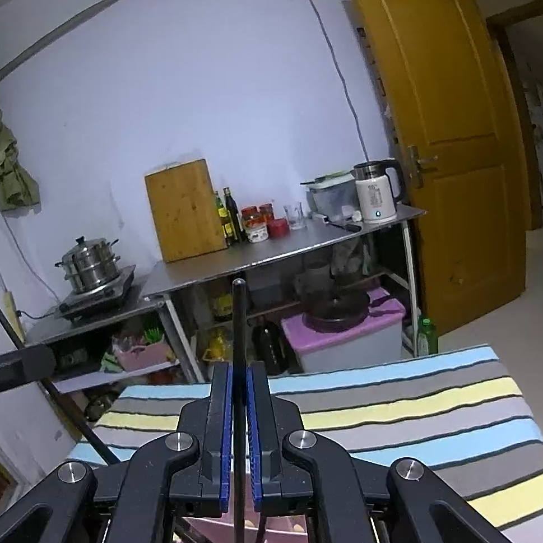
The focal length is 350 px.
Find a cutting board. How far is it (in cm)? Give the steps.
Location: (185, 215)
Edge pixels: (152, 219), (216, 203)
Size in pixels = √((216 − 152)² + (219 − 203)²) = 66 px
Real size ≈ 31.9 cm
Distance from the camera = focal length × real size / size in pixels = 350 × 31.9 / 66 = 169.2 cm
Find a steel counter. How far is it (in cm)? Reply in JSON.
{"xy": [266, 251], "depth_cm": 135.9}
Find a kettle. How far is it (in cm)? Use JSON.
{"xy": [375, 190], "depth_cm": 120.8}
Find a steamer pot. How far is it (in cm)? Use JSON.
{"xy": [92, 263], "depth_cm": 135.7}
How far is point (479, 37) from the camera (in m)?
1.07
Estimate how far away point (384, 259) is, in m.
1.62
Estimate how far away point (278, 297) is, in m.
1.65
